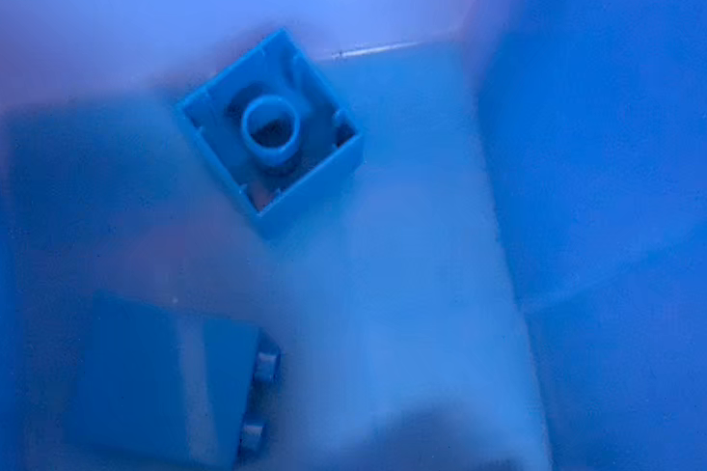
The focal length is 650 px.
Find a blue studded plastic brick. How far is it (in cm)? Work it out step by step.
Location: (270, 128)
Edges: (216, 176), (331, 90)
Size in pixels = √((331 − 216)² + (176 − 90)²) = 144 px
Real size ≈ 3.3 cm
Depth = focal length × real size ÷ size in pixels = 650 × 3.3 ÷ 144 = 14.9 cm
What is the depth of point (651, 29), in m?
0.09
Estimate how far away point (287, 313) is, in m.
0.17
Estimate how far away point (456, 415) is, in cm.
16.4
